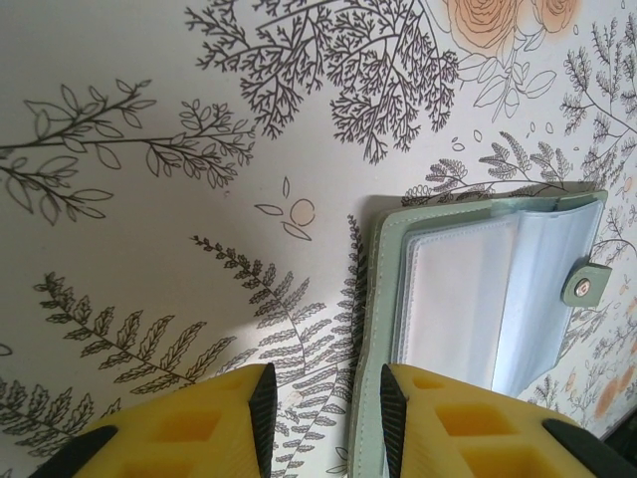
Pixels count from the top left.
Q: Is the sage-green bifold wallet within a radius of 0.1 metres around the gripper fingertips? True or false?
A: True
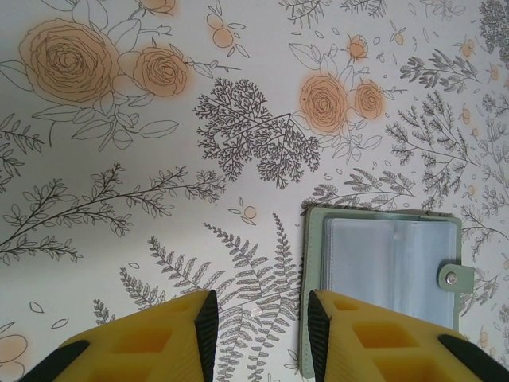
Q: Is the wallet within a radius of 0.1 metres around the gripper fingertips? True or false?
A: False
